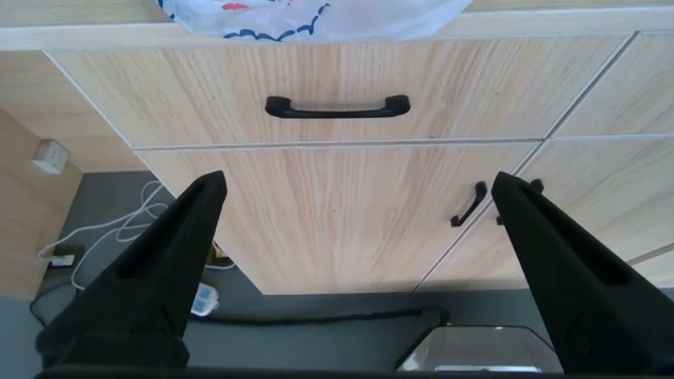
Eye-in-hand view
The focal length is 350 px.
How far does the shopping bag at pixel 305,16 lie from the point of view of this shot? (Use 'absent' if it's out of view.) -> I'd estimate 20.4 centimeters.
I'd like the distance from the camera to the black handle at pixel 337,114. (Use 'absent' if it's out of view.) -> Estimated at 31.2 centimeters.
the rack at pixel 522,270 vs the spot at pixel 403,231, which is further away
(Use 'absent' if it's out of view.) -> absent
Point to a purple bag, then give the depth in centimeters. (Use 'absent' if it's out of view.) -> absent
